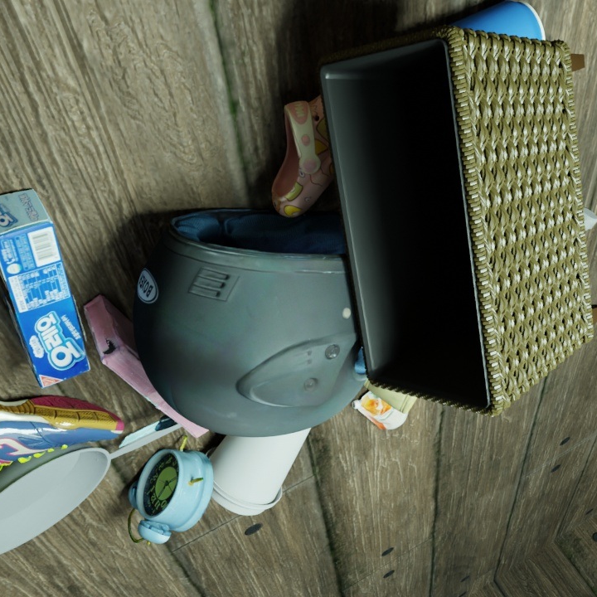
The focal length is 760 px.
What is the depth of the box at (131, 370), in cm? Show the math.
Edge pixels: (95, 296), (195, 437)
Real size: about 20.9 cm
Size in the image = sqrt((195 - 95)^2 + (437 - 296)^2) = 173 px
Depth = focal length * real size / size in the image = 760 * 20.9 / 173 = 91.8 cm
